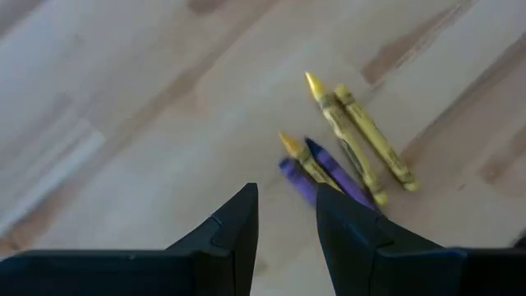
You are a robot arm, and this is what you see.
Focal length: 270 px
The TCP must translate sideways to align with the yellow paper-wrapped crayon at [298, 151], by 0.4 inches to the right.
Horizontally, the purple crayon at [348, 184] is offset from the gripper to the right.
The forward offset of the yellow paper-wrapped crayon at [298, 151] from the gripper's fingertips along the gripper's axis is 2.2 inches.
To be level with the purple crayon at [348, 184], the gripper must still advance 1.9 inches.
